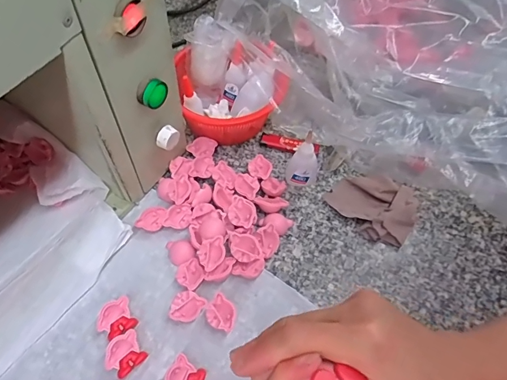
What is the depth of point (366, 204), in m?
0.433
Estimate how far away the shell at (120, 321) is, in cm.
39.3
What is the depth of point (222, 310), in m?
0.385
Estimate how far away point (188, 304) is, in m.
0.387
